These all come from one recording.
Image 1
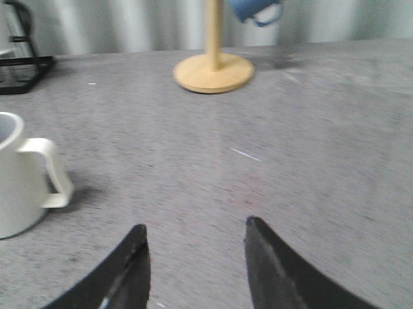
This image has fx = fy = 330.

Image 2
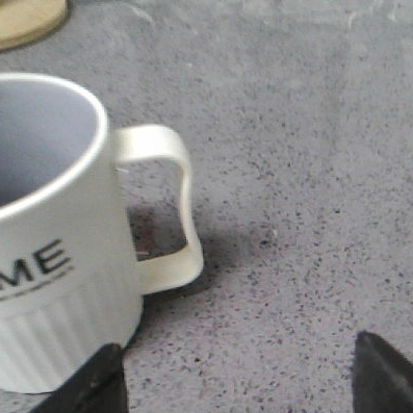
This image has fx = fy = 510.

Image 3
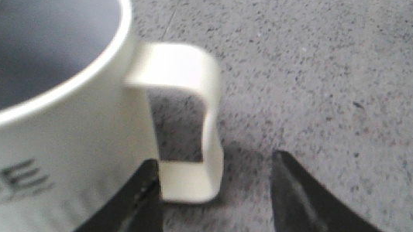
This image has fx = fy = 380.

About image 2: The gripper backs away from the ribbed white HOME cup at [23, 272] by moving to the right.
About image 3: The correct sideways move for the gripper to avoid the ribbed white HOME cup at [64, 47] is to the right.
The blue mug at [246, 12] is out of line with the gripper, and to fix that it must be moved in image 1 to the left.
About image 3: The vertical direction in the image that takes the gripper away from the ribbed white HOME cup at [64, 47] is down.
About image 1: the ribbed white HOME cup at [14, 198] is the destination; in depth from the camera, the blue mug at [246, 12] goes closer
